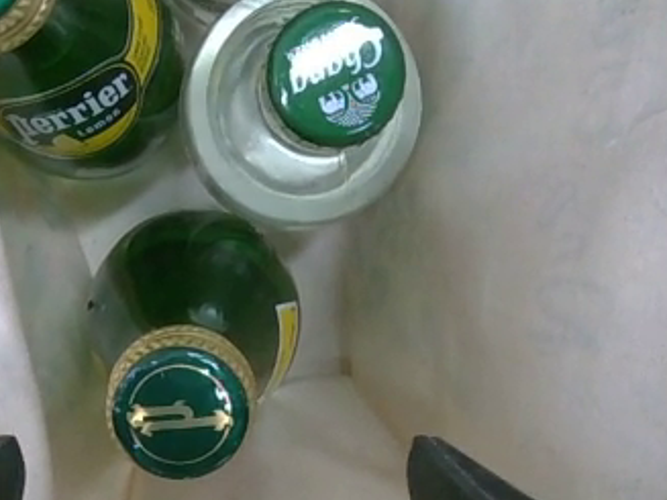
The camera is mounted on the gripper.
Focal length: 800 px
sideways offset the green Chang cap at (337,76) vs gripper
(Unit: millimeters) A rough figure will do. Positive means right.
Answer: +24
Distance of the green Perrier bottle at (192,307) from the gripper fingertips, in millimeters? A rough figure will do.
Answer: 51
